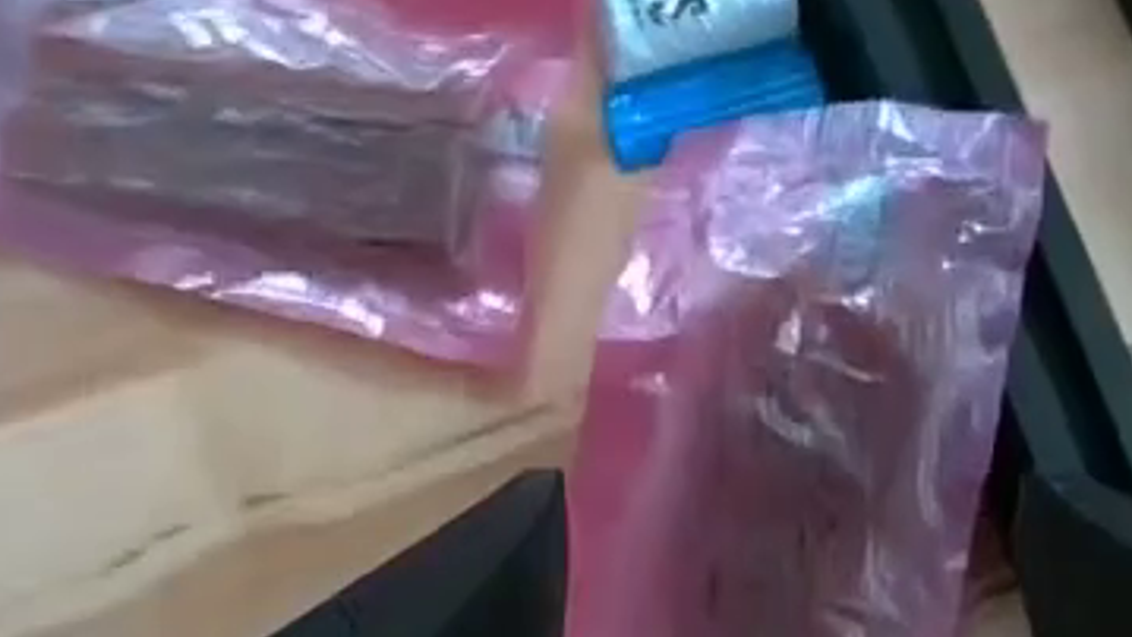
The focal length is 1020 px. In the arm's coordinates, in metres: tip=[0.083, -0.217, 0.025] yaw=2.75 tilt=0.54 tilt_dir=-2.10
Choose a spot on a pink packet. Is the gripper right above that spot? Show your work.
Pink packet: at (783, 493)
Going straight down, the gripper lands at: (775, 509)
Error right in the picture ~ 0.001 m
Error up in the picture ~ 0.003 m
Picture right, in the arm's axes = (cos(yaw), sin(yaw)) = (cos(2.75), sin(2.75)) = (-0.924, 0.382)
Picture up, in the arm's axes = (-sin(yaw), cos(yaw)) = (-0.382, -0.924)
Move = error right * picture right + error up * picture up = 0.001 * (-0.924, 0.382) + 0.003 * (-0.382, -0.924) = (-0.002, -0.002) m
Target = tip + move = (0.083, -0.217) + (-0.002, -0.002) = (0.081, -0.219) m
Distance to move = sqrt((-0.002)**2 + (-0.002)**2) = 0.003 m
Lined up (within 0.02 m)? 0.003 < 0.02, so yes
